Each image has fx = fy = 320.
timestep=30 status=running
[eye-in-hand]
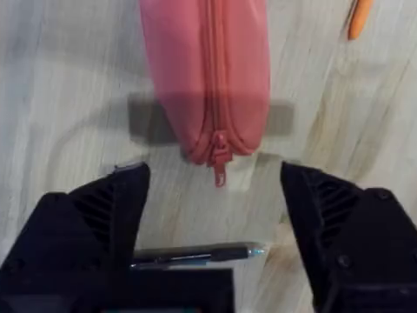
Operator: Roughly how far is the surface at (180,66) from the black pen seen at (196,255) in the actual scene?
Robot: Approx. 18.0 centimeters.
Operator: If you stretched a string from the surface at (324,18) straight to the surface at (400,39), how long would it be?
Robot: Approx. 7.0 centimeters.
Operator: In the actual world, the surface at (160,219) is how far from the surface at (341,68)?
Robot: Approx. 20.4 centimeters.
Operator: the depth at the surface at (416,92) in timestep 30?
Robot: Approx. 27.7 centimeters.
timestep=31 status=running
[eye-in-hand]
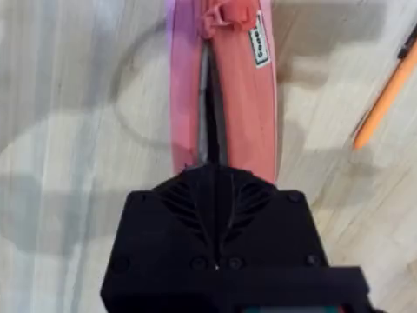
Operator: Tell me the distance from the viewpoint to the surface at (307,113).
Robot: Approx. 28.5 centimeters.
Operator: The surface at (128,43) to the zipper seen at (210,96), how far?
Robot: Approx. 11.7 centimeters.
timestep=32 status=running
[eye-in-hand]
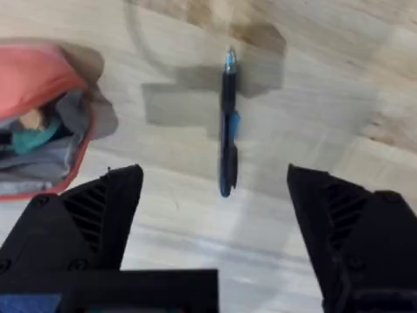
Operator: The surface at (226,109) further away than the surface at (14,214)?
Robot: No.
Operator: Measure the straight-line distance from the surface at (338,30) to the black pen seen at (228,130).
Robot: Approx. 11.5 centimeters.
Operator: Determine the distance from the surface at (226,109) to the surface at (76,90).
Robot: Approx. 11.6 centimeters.
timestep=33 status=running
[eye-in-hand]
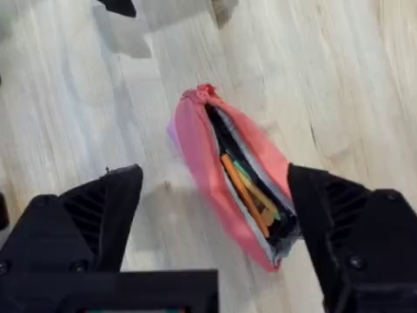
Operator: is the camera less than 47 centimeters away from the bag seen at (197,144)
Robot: Yes.
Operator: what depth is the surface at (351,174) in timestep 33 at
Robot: Approx. 43.7 centimeters.
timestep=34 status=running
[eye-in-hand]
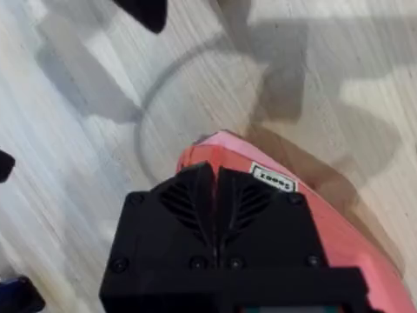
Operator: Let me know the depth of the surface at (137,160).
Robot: Approx. 28.7 centimeters.
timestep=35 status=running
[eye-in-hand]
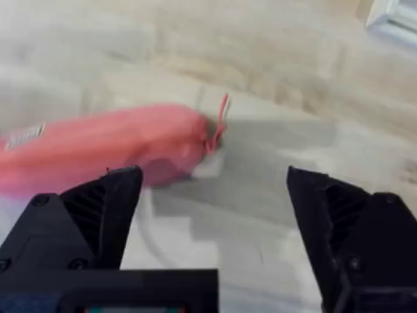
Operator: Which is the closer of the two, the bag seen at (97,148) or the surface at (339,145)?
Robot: The bag seen at (97,148).
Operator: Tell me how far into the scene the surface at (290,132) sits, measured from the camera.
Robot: Approx. 36.7 centimeters.
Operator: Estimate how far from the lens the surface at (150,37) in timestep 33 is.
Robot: Approx. 42.2 centimeters.
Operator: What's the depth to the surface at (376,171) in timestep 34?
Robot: Approx. 25.0 centimeters.
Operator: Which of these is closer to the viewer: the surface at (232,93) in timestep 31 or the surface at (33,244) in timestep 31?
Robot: The surface at (232,93) in timestep 31.
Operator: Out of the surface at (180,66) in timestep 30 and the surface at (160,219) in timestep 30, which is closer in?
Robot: The surface at (180,66) in timestep 30.
